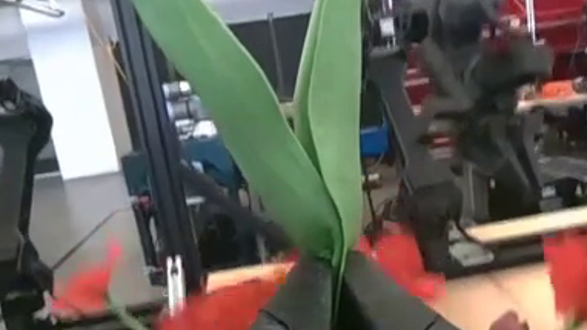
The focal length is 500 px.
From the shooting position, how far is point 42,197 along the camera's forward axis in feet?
17.178

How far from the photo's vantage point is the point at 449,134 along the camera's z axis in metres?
0.514

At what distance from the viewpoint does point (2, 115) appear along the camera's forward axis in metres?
0.728

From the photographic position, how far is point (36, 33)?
196.53 inches

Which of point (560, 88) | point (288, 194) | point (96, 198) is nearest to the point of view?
point (288, 194)

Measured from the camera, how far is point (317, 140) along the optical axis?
0.106 m

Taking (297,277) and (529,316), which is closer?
(297,277)

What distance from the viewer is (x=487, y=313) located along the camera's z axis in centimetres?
61.8

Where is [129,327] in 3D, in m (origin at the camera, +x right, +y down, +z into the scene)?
(-0.235, 0.234, 0.699)

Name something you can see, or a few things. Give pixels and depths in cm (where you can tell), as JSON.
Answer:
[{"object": "green flower stem", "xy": [331, 134]}, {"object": "thin green stem", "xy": [334, 235], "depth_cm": 10.4}]

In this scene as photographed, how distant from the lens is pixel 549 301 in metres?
0.625

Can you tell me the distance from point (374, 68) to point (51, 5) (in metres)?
5.081

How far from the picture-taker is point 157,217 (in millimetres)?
673

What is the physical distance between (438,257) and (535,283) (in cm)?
13.1

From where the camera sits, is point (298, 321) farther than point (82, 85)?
No

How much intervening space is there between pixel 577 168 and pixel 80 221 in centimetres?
397.4

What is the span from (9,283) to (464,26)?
2.158 feet

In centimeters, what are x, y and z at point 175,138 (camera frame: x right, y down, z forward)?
(-15.8, -3.4, 66.5)
